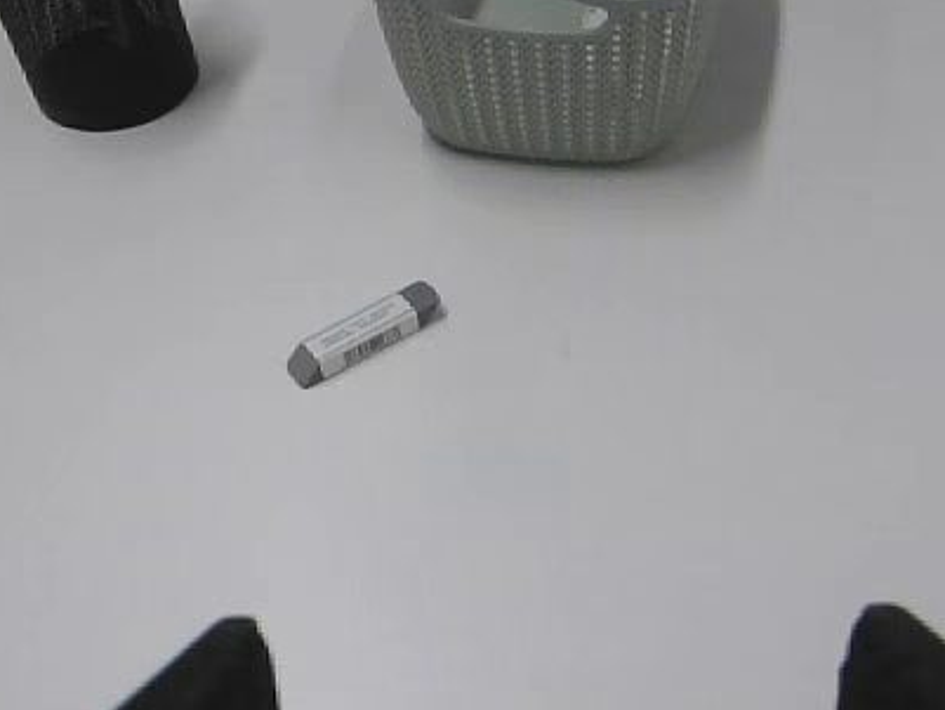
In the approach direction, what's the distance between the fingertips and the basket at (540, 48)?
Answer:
15.4 inches.
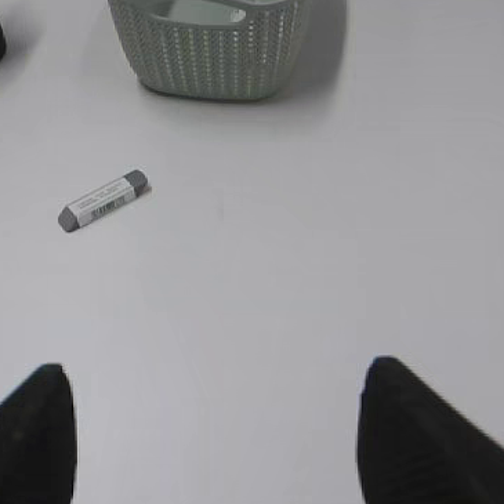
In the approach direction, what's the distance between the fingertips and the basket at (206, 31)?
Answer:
15.3 inches.
